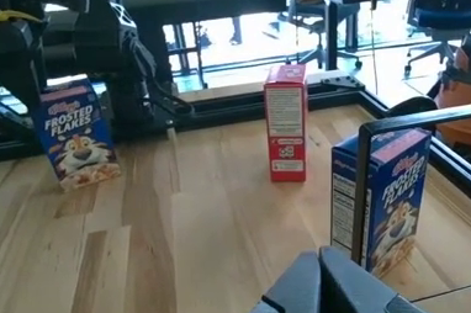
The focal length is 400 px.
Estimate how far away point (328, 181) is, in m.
0.481
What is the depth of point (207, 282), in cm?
35.8
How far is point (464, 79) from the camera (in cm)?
200.5
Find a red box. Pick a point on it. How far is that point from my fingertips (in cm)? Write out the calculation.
Where the fingertips would meet: at (320, 262), depth ≈ 10.9 cm
Red box: at (286, 83), depth ≈ 42.0 cm
Forward = object depth - fingertip depth = 42.0 - 10.9 = 31.1 cm
Right of the fingertips ≈ -0.5 cm
Down from the fingertips ≈ -13.5 cm
Total distance = √(forward² + right² + down²) = √(31.1² + (-0.5)² + (-13.5)²) = 33.9 cm
